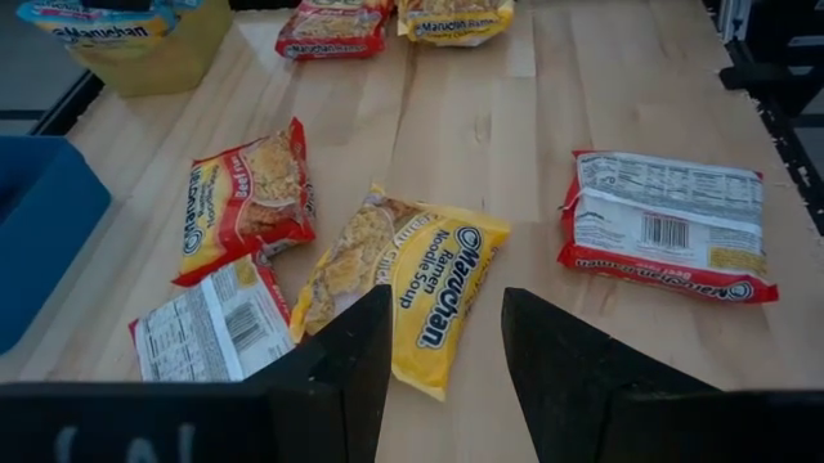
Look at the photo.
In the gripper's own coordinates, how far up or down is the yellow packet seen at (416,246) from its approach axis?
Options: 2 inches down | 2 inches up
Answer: 2 inches down
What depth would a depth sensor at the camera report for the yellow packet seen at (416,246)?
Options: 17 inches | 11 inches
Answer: 11 inches
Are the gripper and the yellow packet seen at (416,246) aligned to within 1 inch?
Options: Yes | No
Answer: No
